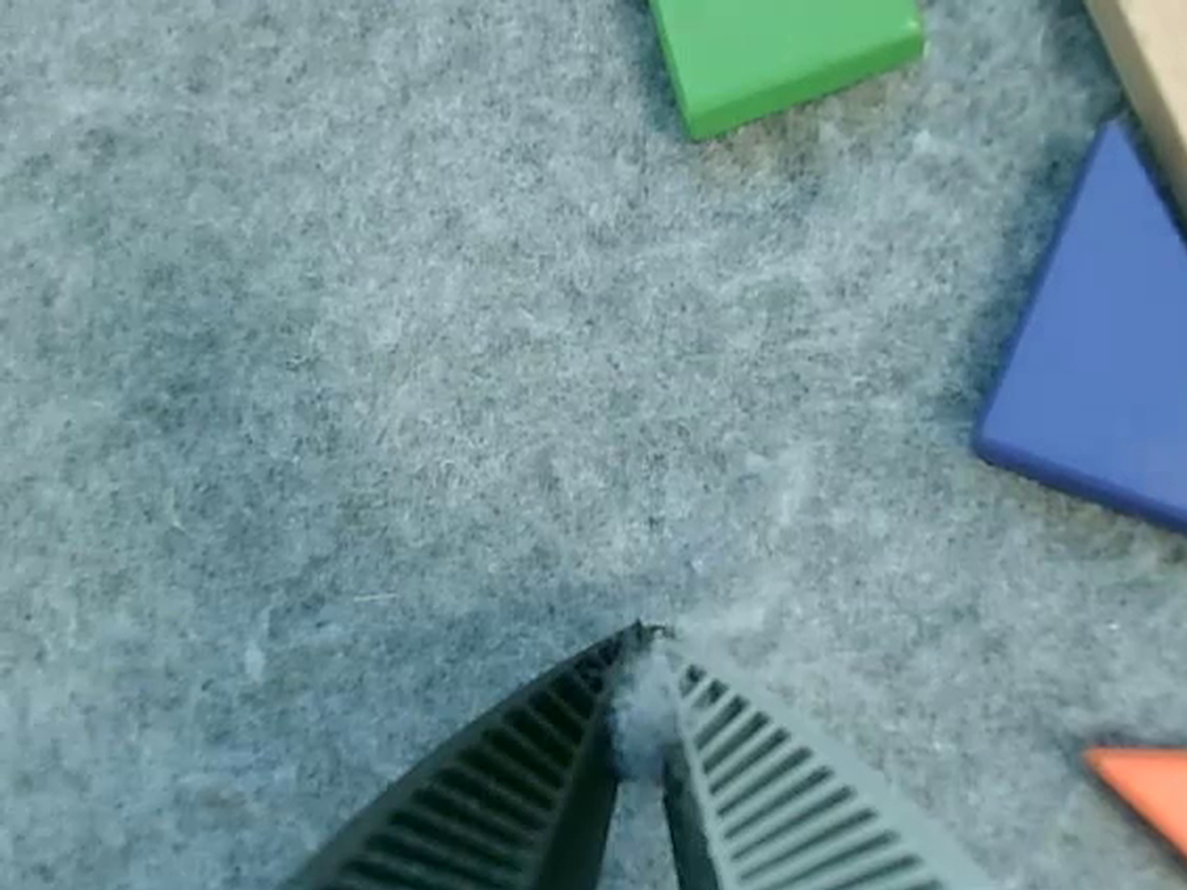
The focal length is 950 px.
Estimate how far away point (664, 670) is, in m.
0.12
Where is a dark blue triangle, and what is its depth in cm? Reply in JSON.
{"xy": [1129, 405], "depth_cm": 11.8}
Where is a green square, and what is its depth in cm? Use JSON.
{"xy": [746, 57], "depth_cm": 13.2}
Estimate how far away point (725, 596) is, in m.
0.13
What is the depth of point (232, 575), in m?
0.15
